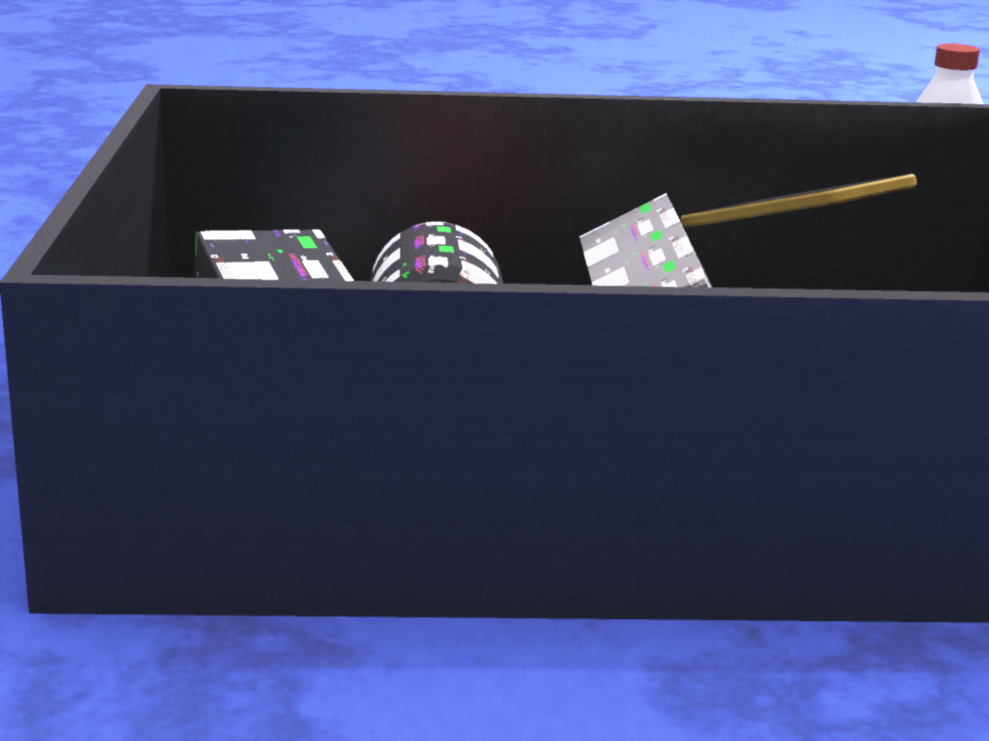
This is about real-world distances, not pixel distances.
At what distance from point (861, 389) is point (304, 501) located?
266mm

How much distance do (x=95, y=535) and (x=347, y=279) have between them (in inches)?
8.44

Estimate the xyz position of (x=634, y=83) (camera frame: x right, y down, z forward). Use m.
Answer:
(0.165, -0.341, 1.926)

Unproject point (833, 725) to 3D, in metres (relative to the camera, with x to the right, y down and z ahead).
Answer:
(0.150, 0.158, 0.722)

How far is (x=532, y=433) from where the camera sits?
759 millimetres

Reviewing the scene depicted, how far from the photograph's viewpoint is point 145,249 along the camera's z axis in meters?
1.033

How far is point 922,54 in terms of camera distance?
2.145 metres

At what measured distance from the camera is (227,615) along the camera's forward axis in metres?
0.791

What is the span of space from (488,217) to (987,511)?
452 millimetres

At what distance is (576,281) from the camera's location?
114.4 cm

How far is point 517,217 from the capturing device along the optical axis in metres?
1.124

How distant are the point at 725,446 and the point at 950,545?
0.126 meters

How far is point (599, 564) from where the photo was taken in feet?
2.583

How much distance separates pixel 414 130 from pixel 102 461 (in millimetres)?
418

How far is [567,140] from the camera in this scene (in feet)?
3.623

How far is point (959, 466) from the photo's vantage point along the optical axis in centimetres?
77.3

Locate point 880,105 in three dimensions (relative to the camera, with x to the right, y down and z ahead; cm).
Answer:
(26.2, -18.0, 110.3)
